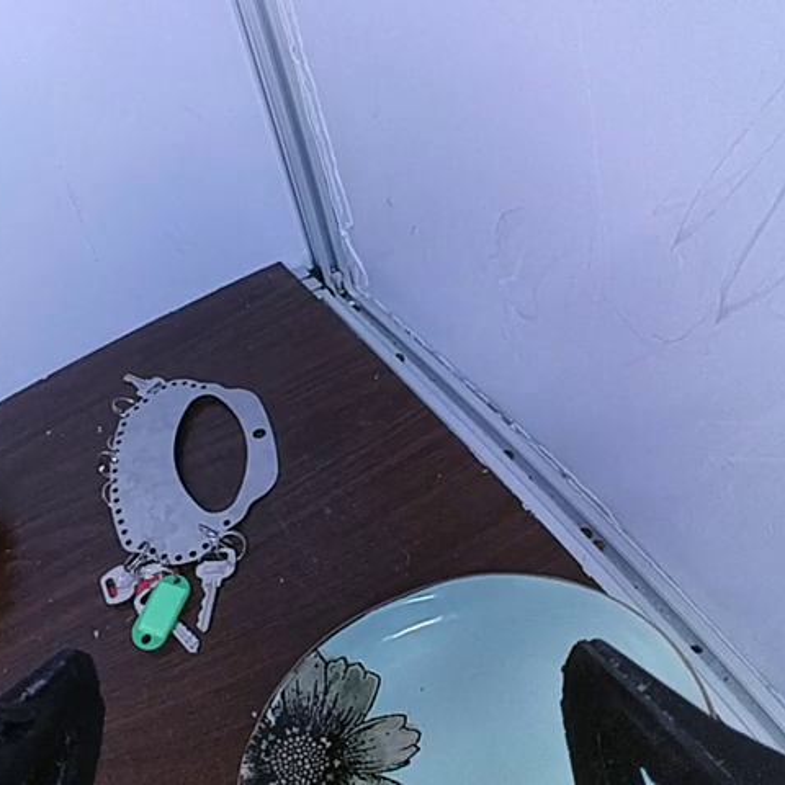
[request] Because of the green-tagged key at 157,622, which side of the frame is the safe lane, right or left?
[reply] right
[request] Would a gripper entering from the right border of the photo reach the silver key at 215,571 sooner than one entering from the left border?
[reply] no
